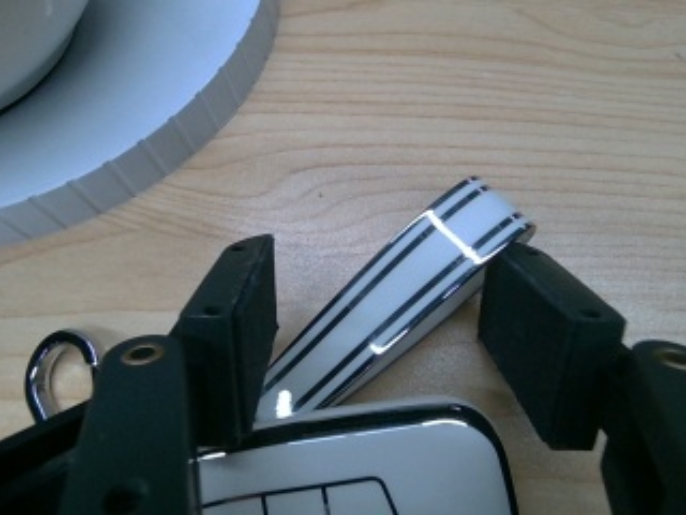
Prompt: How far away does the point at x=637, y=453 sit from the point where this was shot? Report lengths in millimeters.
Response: approximately 62 millimeters

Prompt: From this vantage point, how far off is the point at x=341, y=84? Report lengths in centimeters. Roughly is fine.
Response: approximately 14 centimeters

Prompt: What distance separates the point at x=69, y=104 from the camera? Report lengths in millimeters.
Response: approximately 128 millimeters

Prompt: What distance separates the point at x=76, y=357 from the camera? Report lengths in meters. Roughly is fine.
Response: approximately 0.11 meters

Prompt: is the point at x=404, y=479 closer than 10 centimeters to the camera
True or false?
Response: true

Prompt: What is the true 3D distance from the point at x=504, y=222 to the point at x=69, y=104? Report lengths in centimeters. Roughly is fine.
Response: approximately 12 centimeters

